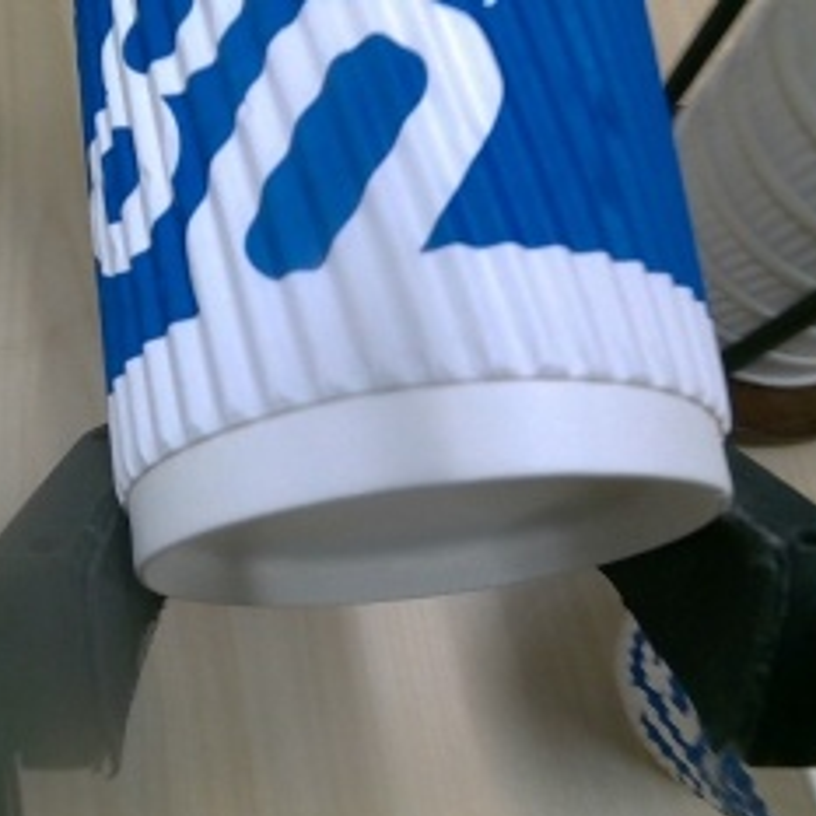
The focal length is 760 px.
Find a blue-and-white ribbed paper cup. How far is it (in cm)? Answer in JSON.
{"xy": [422, 415], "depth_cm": 5.6}
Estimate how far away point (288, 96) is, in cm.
6.0
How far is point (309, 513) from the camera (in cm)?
6.3
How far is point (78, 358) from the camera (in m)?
0.216
